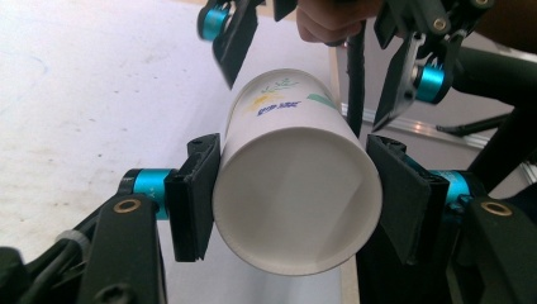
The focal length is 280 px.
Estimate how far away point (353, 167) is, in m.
0.083
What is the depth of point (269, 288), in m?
0.177
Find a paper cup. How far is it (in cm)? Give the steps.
Location: (296, 194)
Opposite edges: (215, 221), (353, 136)
Size in pixels = √((353 - 215)² + (221 - 136)²) = 162 px
Physical size ≈ 5.0 cm
Depth = focal length × physical size / size in pixels = 280 × 5.0 / 162 = 8.6 cm
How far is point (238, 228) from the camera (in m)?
0.088
